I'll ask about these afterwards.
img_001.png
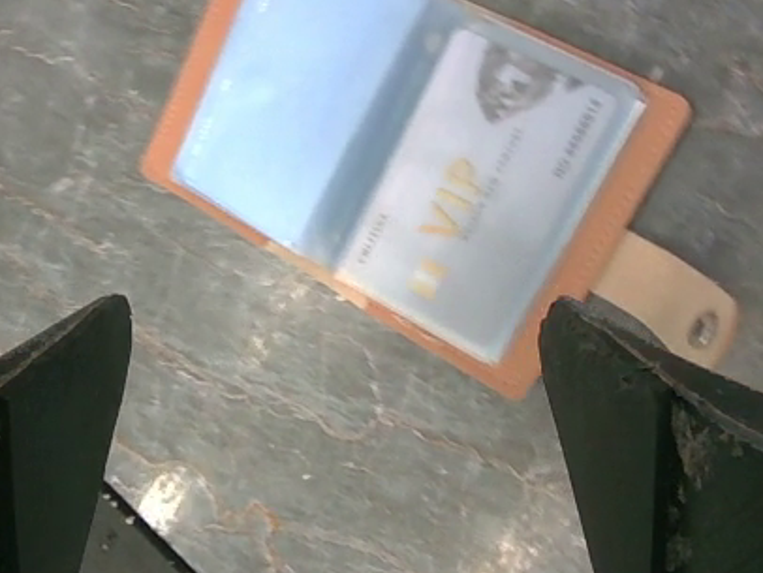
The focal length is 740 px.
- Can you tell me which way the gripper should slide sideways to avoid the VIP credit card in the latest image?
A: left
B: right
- A
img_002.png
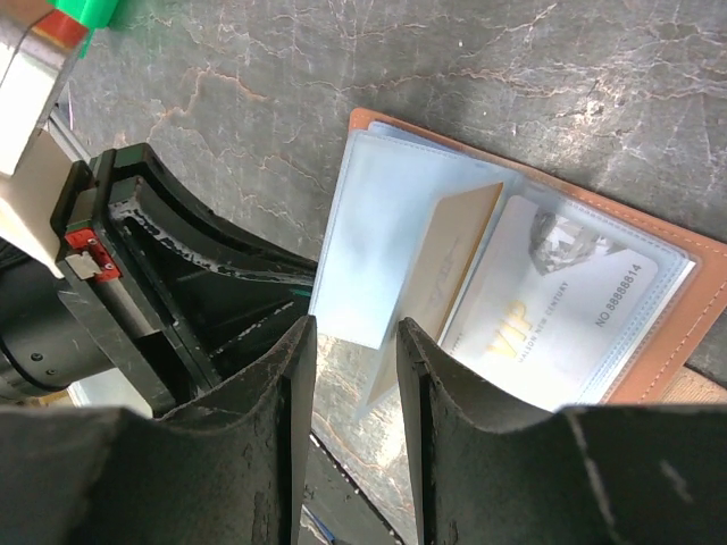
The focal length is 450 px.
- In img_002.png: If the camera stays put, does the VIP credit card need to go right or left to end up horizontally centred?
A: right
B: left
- B
